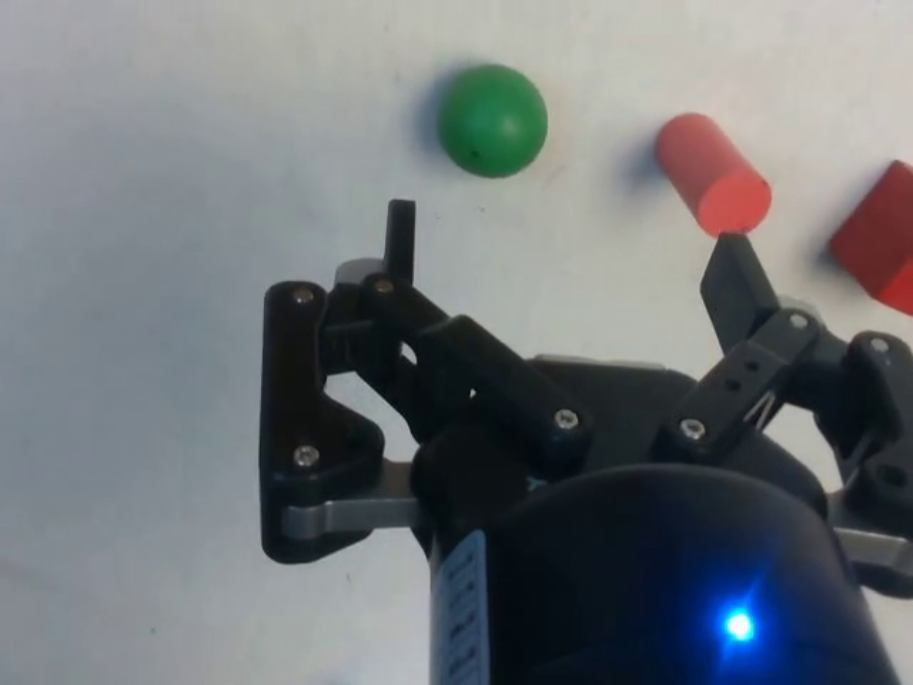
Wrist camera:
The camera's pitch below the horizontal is 54 degrees.
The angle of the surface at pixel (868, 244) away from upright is 3 degrees.
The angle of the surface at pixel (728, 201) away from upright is 83 degrees.
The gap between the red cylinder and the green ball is 5.7cm.
